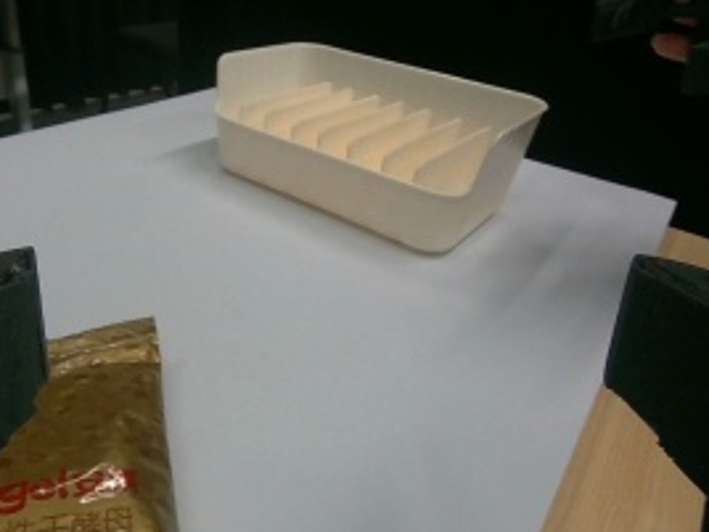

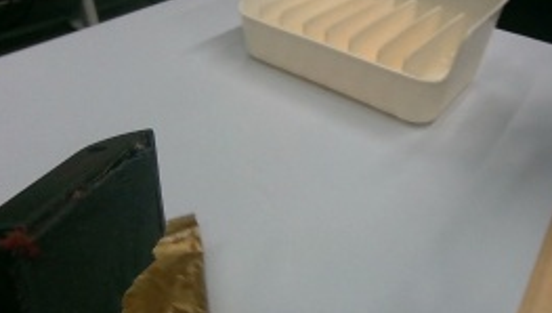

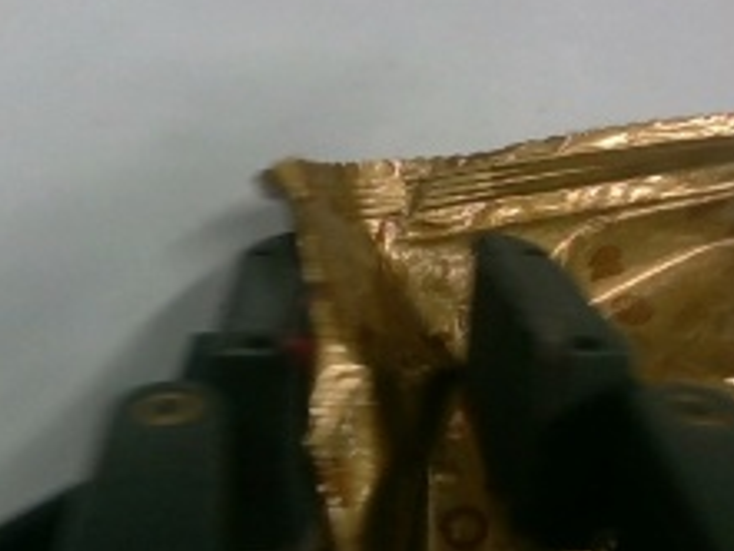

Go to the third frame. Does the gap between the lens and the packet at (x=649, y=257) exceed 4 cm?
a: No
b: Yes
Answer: b: Yes
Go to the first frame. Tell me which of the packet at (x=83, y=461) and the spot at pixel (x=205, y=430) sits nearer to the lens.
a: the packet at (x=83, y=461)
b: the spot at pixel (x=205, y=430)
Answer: a: the packet at (x=83, y=461)
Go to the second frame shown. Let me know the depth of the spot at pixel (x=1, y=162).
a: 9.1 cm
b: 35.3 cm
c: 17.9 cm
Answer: b: 35.3 cm
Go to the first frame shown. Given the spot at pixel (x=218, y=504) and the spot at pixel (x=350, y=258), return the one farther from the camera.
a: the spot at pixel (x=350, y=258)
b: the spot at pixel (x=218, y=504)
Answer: a: the spot at pixel (x=350, y=258)
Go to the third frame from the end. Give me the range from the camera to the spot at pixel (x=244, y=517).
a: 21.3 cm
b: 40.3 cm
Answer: a: 21.3 cm
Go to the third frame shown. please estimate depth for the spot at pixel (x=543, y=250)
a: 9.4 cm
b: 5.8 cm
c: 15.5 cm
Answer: a: 9.4 cm
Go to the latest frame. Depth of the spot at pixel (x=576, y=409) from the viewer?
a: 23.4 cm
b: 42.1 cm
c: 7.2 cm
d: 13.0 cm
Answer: c: 7.2 cm
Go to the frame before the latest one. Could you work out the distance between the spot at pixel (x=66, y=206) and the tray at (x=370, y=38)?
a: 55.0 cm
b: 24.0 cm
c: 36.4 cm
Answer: c: 36.4 cm
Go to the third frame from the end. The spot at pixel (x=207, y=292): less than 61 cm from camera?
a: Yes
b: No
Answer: a: Yes
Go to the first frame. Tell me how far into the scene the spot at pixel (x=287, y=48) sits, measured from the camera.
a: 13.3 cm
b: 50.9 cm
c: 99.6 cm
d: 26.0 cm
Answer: b: 50.9 cm
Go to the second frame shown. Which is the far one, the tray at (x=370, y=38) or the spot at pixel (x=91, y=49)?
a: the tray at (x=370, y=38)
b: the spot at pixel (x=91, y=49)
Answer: b: the spot at pixel (x=91, y=49)
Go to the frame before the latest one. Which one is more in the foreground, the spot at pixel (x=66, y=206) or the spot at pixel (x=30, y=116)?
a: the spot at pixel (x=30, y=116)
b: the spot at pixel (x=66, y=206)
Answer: b: the spot at pixel (x=66, y=206)
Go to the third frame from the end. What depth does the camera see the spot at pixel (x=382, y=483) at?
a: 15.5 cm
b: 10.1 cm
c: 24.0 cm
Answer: c: 24.0 cm
